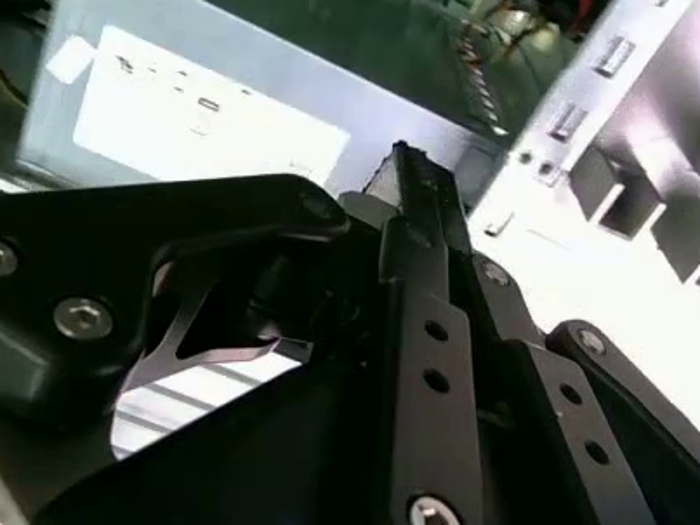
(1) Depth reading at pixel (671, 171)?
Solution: Approximately 377 mm.
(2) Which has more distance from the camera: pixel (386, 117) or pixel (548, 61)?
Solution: Pixel (548, 61).
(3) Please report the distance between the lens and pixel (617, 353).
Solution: Approximately 120 mm.
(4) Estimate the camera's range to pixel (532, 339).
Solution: Approximately 114 mm.
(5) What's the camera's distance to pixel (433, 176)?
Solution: Approximately 155 mm.
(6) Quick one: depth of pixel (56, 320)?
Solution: Approximately 75 mm.
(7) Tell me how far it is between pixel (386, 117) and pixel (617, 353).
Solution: Approximately 115 mm.
